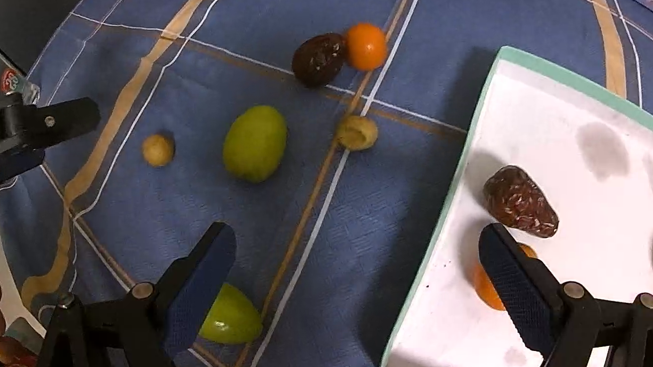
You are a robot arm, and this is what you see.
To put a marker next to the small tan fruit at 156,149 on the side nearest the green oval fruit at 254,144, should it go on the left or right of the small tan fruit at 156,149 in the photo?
right
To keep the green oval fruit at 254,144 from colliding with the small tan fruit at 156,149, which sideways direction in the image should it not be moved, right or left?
left
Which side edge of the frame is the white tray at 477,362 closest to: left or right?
right
